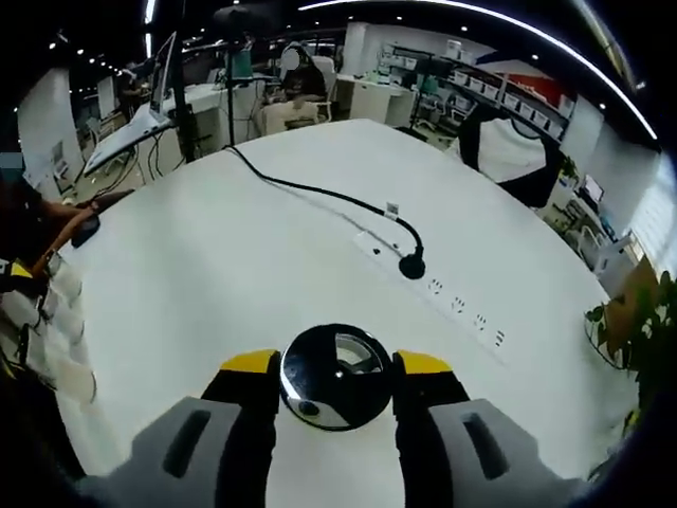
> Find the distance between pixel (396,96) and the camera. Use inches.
Pixel (396,96) appears at a camera distance of 109.9 in.
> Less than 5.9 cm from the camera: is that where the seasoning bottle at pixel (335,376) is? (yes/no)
No.
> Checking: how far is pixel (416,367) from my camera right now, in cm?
In this image, the depth of pixel (416,367) is roughly 8.2 cm.
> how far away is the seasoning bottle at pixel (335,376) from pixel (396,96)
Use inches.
The distance of pixel (396,96) from the seasoning bottle at pixel (335,376) is about 150.2 in.
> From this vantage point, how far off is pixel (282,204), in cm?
The estimated depth of pixel (282,204) from the camera is 35.7 cm.
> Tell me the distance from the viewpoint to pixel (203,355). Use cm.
From where the picture was taken, pixel (203,355) is about 18.4 cm away.
